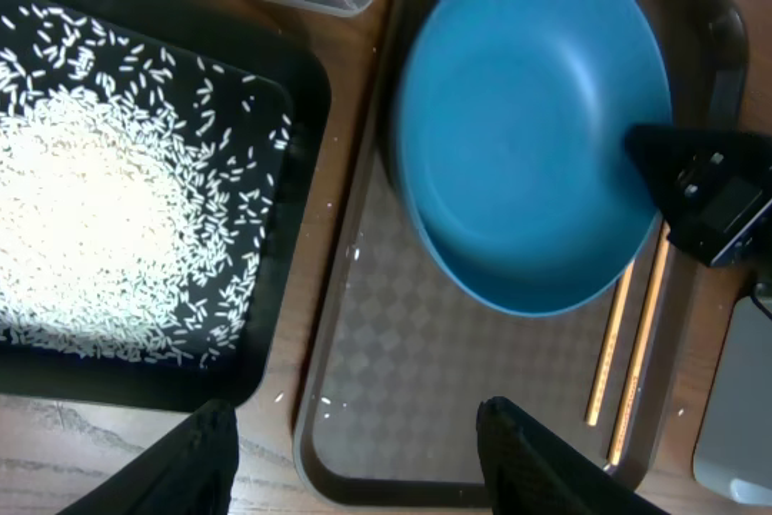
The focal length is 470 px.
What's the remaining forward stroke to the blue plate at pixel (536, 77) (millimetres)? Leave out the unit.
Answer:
256
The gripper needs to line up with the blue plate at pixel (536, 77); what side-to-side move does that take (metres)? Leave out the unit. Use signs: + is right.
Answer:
0.121
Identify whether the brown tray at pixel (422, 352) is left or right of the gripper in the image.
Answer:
right
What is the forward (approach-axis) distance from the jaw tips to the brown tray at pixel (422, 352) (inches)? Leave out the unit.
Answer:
6.9
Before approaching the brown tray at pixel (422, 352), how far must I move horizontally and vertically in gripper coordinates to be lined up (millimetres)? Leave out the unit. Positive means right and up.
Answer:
46, -118
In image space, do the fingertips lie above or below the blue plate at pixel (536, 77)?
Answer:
below
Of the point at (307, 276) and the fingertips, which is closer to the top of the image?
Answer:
the point at (307, 276)
